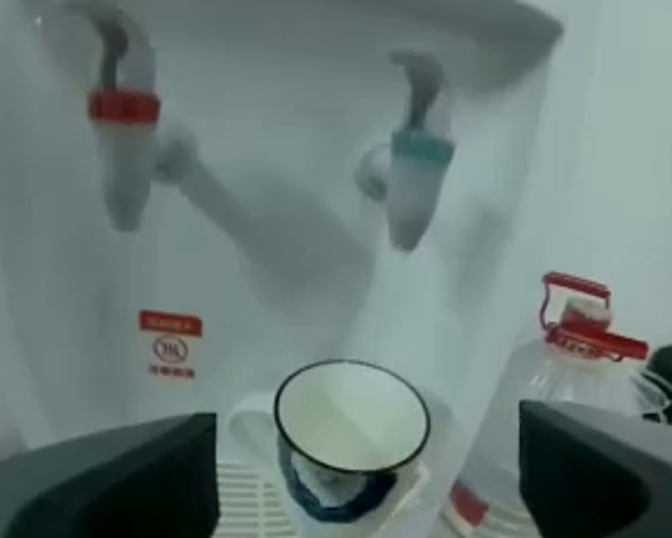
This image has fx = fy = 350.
### What's the z-distance of the red tap near (x=121, y=120) from the camera?
approximately 4.2 inches

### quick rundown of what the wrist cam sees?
The gripper is facing a white water dispenser with two taps, and a cup with a dark rim sits below them. A clear plastic container with a red handle stands off to the right. The dark gripper fingers show at the bottom left and right.

### Compute the depth of the blue tap near (x=417, y=142) in camera coordinates.
approximately 5.0 inches

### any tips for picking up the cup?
Grip it gently by the sides or handle and keep it upright in case there's liquid in it.

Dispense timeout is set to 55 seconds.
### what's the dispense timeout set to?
The dispense timeout is 55 seconds.

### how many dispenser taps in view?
Two taps

